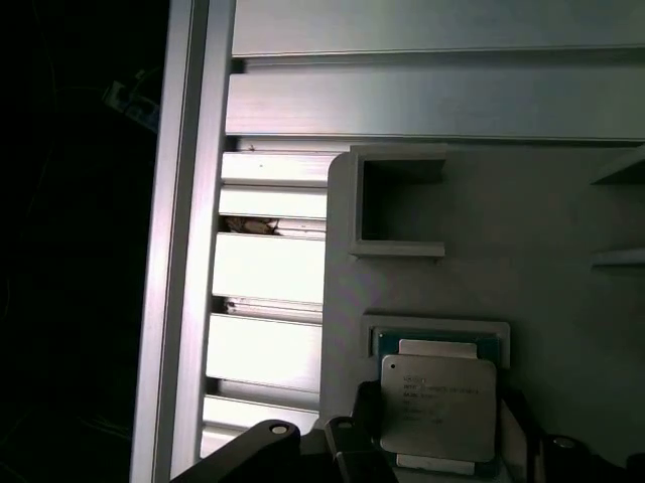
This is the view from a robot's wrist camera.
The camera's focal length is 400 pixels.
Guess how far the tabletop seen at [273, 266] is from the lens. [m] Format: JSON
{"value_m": 0.18}
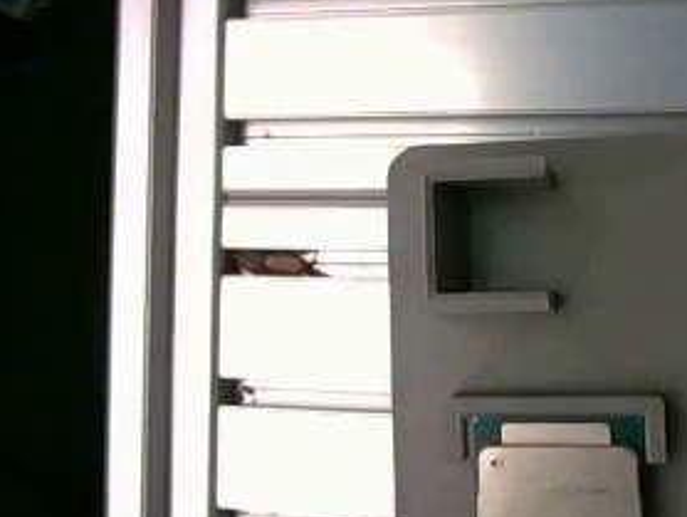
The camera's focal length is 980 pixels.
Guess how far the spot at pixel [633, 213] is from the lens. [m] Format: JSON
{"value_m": 0.26}
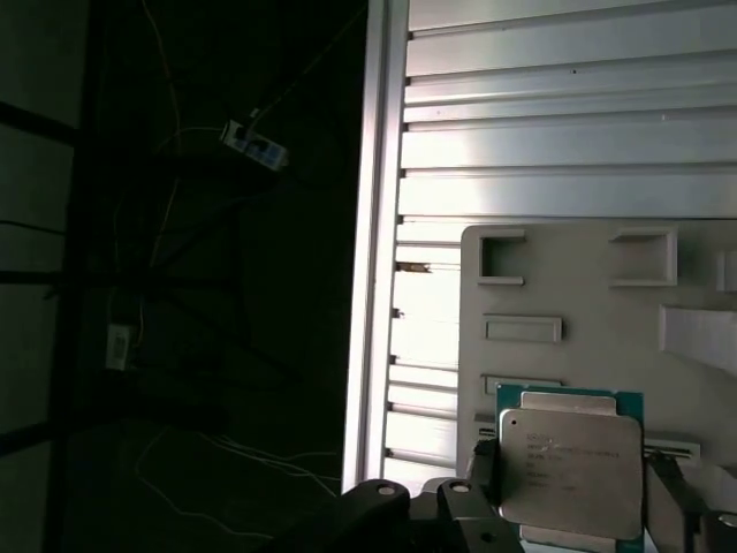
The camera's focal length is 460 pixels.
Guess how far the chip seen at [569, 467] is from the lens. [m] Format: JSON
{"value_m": 0.15}
